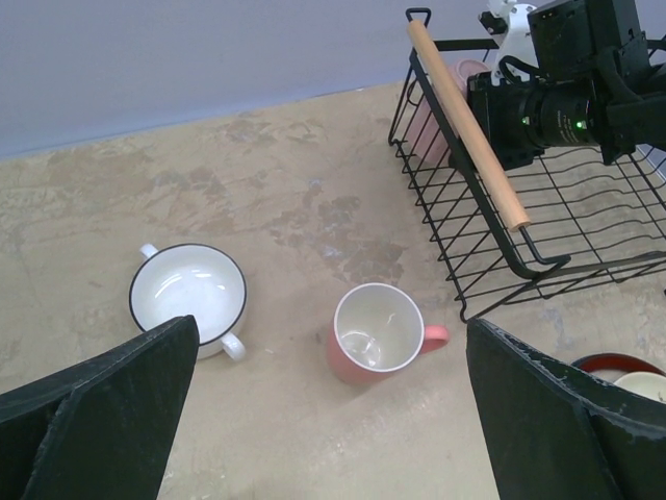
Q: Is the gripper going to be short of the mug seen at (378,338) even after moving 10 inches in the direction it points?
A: no
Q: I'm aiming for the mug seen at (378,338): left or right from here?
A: right
